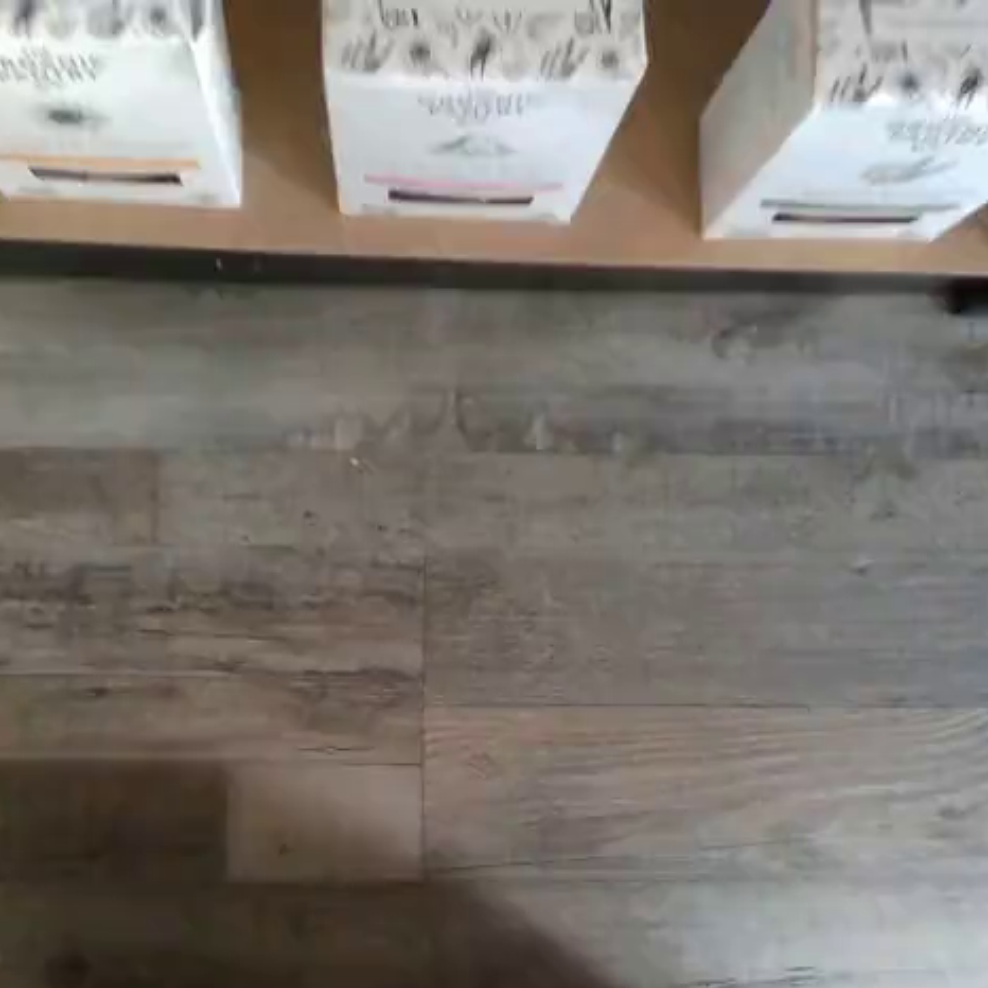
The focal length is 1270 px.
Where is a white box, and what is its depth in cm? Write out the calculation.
Pixel: (475, 111)
Opposite edges: (329, 111), (624, 111)
Size in the image = 624 − 329 = 295 px
True size ≈ 11.8 cm
Distance = focal length × true size / size in the image = 1270 × 11.8 / 295 = 50.8 cm
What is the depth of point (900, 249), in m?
0.666
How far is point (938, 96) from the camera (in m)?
0.483
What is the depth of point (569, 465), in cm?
72.5
